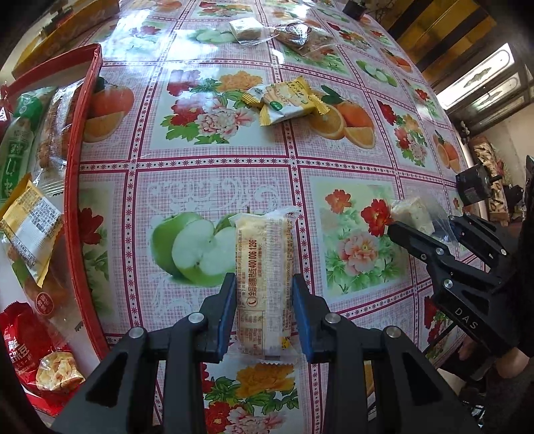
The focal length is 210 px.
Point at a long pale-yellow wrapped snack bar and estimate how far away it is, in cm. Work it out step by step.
Location: (263, 253)
Edges: (237, 280), (291, 283)
Span in the image = √((291 - 237)² + (283 - 280)²) = 54 px
Physical span ≈ 2.9 cm
Depth = focal length × physical span / span in the image = 210 × 2.9 / 54 = 11.3 cm
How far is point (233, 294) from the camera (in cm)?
9.9
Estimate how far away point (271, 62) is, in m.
0.168
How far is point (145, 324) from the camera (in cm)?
10.6
